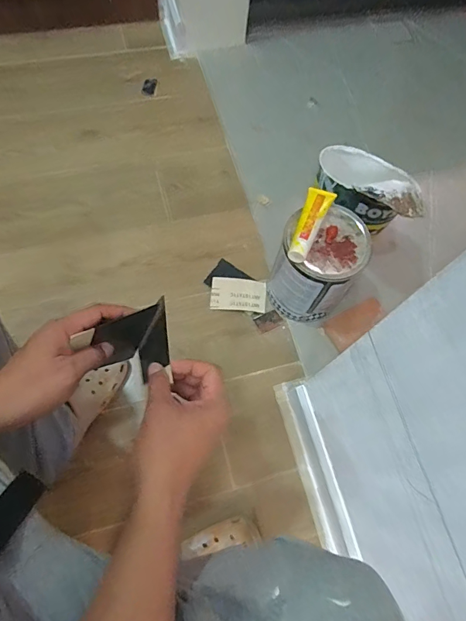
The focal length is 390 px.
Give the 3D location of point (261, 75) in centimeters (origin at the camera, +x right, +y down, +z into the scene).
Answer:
(9.1, -74.8, 124.6)

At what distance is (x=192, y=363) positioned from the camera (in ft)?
1.34

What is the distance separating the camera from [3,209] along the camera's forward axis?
93.9 centimetres

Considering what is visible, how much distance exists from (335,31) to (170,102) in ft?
1.88

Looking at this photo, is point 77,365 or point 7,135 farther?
point 7,135

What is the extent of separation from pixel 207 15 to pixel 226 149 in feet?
1.53

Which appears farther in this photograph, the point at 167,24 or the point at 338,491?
the point at 167,24

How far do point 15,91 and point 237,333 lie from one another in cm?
95.6

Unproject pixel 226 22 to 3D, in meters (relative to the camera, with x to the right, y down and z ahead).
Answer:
(-0.018, -0.855, 1.168)

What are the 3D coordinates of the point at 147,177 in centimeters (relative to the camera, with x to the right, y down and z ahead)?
(-22.2, -34.6, 101.5)

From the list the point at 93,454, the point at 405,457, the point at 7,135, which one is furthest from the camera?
the point at 7,135

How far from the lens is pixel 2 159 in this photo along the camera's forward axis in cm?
100.7

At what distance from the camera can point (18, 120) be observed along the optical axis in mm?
1043

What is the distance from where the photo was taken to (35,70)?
1166 millimetres

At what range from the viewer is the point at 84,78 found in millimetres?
1156

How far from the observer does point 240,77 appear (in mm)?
1248

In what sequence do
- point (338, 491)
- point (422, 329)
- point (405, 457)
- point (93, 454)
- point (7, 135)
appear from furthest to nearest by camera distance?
point (7, 135) > point (93, 454) > point (338, 491) > point (405, 457) > point (422, 329)

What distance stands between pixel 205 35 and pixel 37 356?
1.21 metres

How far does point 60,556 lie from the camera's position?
356 millimetres

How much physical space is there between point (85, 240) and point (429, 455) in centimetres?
82.5

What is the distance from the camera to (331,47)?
1.19 meters

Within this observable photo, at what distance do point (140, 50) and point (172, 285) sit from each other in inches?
32.33

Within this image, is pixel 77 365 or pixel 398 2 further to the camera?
pixel 398 2
